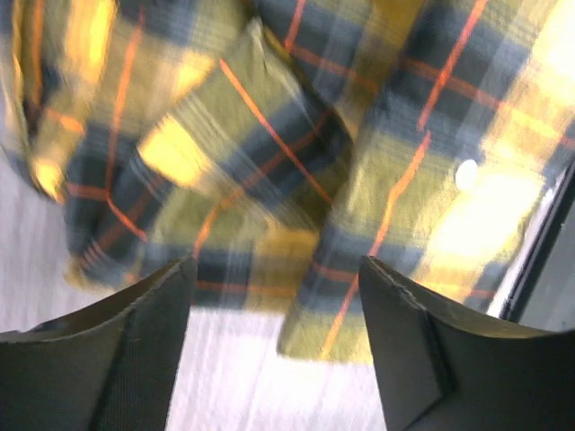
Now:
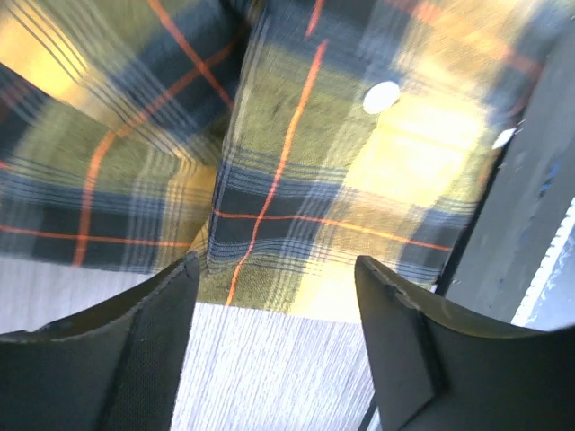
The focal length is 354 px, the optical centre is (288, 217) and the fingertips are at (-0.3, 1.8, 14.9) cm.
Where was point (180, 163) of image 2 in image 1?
[268, 226]
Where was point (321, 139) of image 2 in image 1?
[415, 206]
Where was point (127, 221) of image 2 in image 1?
[224, 271]
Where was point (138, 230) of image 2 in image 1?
[233, 277]
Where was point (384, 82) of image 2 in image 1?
[467, 161]
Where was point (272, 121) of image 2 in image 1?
[379, 193]
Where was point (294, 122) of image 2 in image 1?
[395, 193]
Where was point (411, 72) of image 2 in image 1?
[491, 154]
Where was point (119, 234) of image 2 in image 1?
[218, 280]
